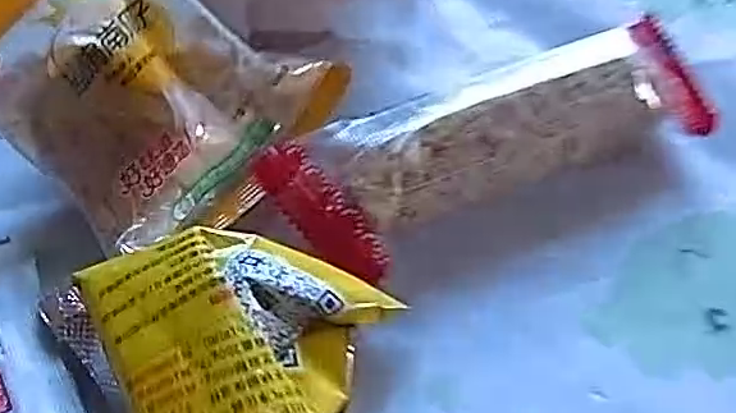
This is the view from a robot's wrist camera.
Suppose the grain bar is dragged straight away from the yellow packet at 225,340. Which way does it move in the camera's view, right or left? right
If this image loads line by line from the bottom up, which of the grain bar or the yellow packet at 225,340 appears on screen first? the yellow packet
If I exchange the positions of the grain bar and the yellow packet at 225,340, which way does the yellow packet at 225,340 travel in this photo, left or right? right
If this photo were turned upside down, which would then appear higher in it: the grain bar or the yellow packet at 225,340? the yellow packet
